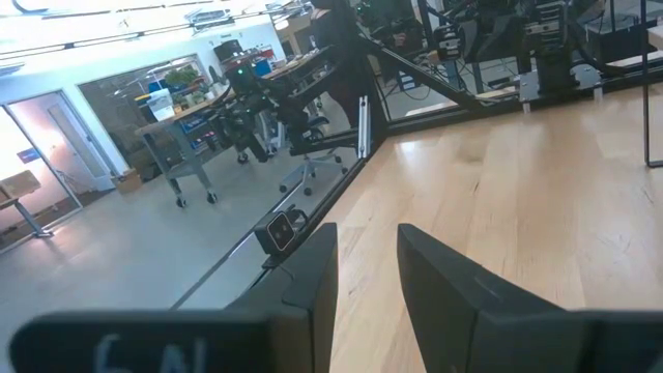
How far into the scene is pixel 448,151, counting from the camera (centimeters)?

59.4 centimeters.

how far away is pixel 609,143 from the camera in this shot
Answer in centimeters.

42.8 centimeters.

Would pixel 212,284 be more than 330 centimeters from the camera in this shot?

No.

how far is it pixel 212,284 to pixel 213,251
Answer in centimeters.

28.3 centimeters.

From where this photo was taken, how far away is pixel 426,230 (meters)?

0.407 meters.

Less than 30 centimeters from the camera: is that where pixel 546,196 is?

No.

